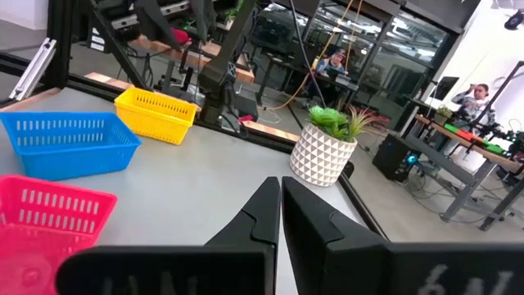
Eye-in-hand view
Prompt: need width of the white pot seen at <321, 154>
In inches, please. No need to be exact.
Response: Best guess: 5 in.

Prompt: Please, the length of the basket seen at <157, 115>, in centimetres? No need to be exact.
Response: It measures roughly 14 cm.

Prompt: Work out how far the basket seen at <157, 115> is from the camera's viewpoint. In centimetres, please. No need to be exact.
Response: Depth: 51 cm.

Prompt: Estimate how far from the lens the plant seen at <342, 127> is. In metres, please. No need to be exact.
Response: I'd estimate 0.62 m.

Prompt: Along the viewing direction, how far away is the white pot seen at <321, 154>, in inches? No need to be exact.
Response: Around 24 in.

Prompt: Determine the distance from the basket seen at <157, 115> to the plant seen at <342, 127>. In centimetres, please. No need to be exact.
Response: 40 cm

